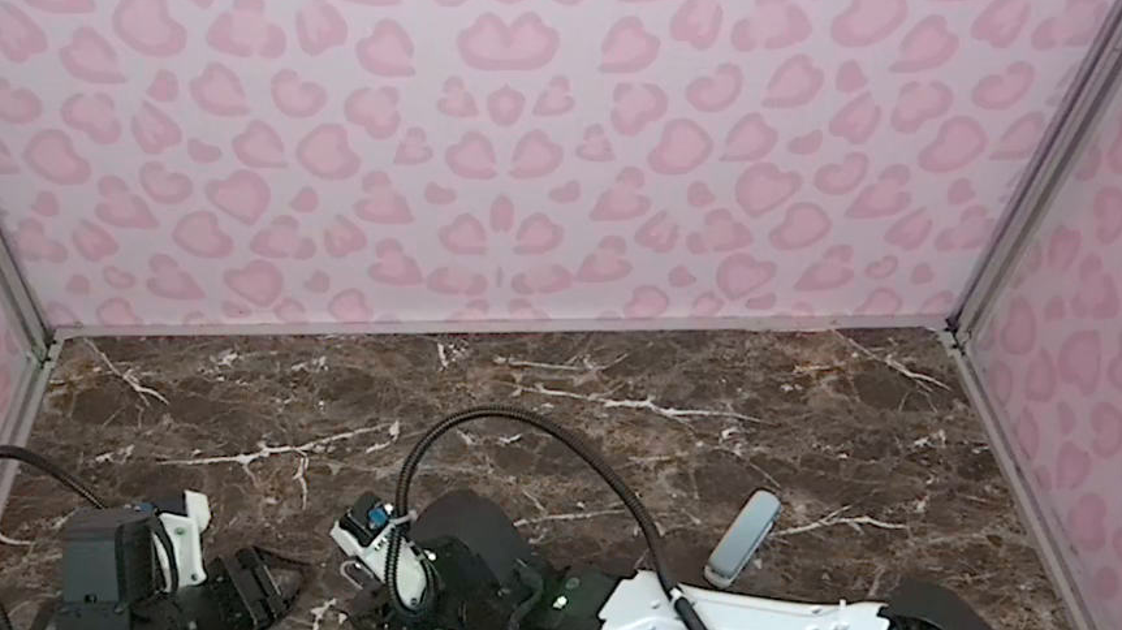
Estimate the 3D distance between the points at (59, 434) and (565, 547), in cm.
59.5
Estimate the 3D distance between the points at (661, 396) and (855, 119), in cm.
36.7
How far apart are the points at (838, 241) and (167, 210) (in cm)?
79.8
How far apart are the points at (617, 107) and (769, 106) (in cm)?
16.2
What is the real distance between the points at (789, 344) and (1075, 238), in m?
0.32
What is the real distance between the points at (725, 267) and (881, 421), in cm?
26.0
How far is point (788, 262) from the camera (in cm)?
120.4
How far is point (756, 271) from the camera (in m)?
1.21
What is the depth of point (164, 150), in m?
1.07
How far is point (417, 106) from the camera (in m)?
1.04
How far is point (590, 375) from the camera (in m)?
1.18
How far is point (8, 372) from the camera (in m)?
1.23
